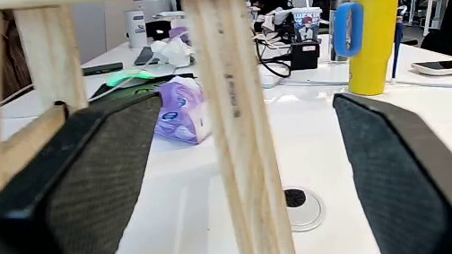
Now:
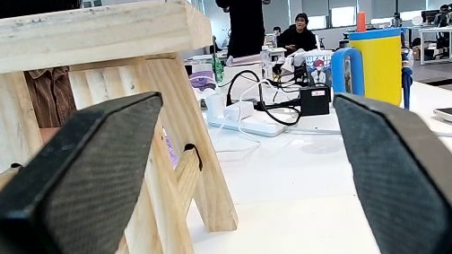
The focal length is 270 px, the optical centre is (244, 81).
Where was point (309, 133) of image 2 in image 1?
[303, 84]
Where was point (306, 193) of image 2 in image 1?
[315, 131]
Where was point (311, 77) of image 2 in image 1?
[299, 34]
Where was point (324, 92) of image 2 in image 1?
[314, 48]
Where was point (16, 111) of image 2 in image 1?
[65, 49]
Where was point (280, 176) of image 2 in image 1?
[288, 119]
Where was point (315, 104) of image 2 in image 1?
[305, 59]
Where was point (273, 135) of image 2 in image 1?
[270, 87]
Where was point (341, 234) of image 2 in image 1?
hidden
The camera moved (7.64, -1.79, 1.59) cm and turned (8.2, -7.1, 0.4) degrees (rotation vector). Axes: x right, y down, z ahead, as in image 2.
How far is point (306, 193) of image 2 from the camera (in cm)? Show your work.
Match in image 1: (315, 131)
Lens distortion: small
Without the rotation = (315, 131) rotated by (-8.2, 7.1, -0.4) degrees = (356, 175)
Disparity in x = 356 - 306 = 50 px
Pixels from centre = 356 - 244 = 112 px
Depth = (focal length · move right - pixels from centre · move ahead) / disparity = (270 · 7.64 - 112 · 1.59) / 50 = (2062.8 - 178.08) / 50 = 1884.72 / 50 = 37.7 cm
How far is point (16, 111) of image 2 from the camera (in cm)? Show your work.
Match in image 1: (65, 49)
Lens distortion: small
Without the rotation = (65, 49) rotated by (-8.2, 7.1, -0.4) degrees = (111, 90)
Disparity in x = 111 - 16 = 95 px
Pixels from centre = 111 - 244 = -133 px
Depth = (focal length · move right - pixels from centre · move ahead) / disparity = (270 · 7.64 - (-133) · 1.59) / 95 = (2062.8 - (-211.47)) / 95 = 2274.27 / 95 = 23.9 cm
